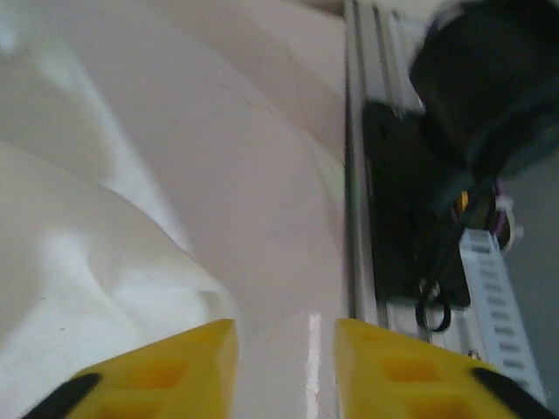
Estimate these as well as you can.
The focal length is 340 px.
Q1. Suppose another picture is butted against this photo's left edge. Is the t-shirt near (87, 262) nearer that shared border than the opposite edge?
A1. yes

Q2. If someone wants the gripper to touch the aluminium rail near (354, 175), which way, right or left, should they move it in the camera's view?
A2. right

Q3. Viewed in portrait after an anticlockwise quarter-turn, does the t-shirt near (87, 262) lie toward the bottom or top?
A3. bottom

